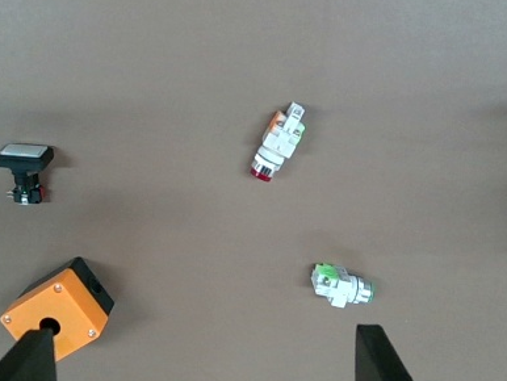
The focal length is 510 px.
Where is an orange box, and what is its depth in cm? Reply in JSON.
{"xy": [57, 305], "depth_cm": 50.4}
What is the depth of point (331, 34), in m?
0.507
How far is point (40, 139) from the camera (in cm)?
53.3
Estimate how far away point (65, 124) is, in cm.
52.9
